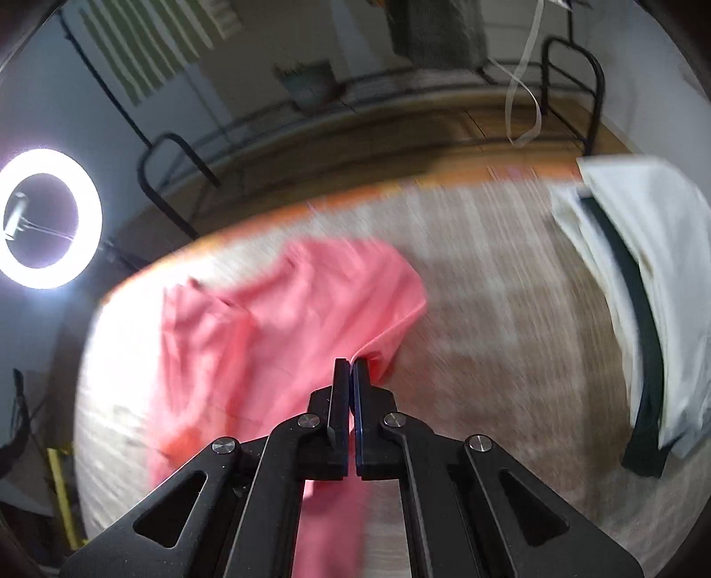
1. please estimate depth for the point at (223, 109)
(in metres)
0.925 m
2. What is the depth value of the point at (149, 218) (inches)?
48.5 in
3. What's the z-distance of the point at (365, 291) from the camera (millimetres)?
189 mm
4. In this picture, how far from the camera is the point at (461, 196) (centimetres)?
21.0 cm
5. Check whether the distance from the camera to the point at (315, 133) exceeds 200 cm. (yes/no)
No
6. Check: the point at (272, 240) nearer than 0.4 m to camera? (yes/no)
Yes
